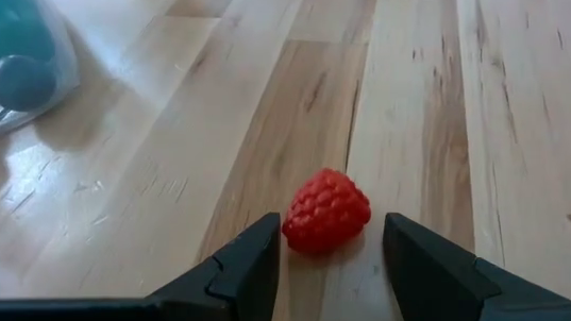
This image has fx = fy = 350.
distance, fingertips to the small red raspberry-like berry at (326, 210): 1.0 cm.
